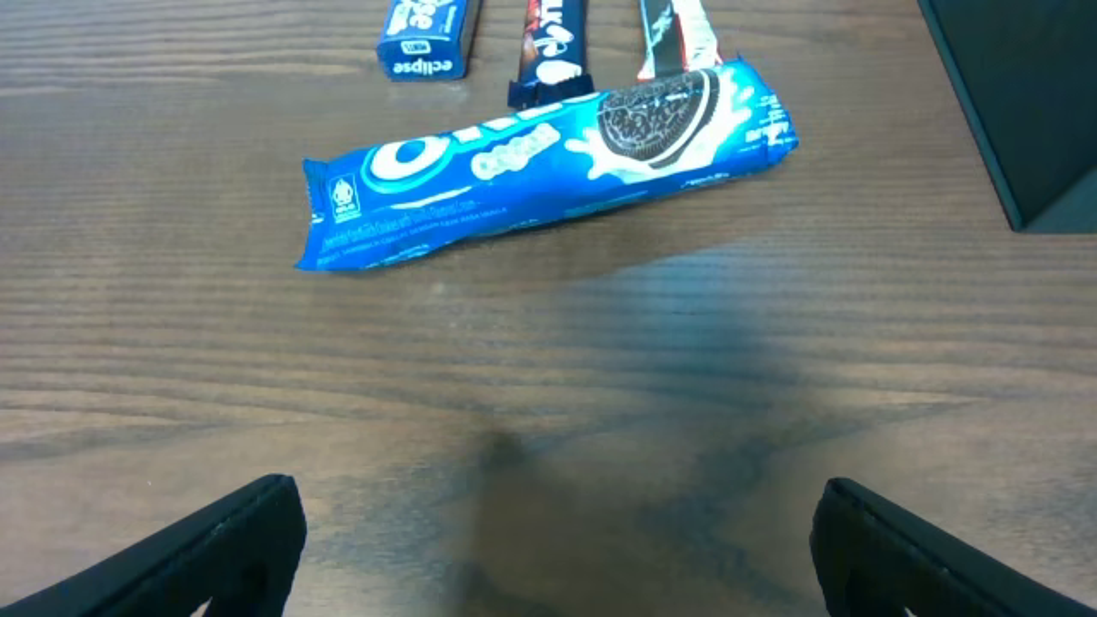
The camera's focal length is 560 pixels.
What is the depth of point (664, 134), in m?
0.193
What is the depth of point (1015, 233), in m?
0.208
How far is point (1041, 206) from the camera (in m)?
0.199
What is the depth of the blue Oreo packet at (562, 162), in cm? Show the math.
Real size ≈ 17.0 cm
Endpoints: (313, 220), (783, 111)
Apparent size = √((783 - 313)² + (220 - 111)²) = 482 px
Distance = focal length × real size / apparent size = 560 × 17.0 / 482 = 19.8 cm
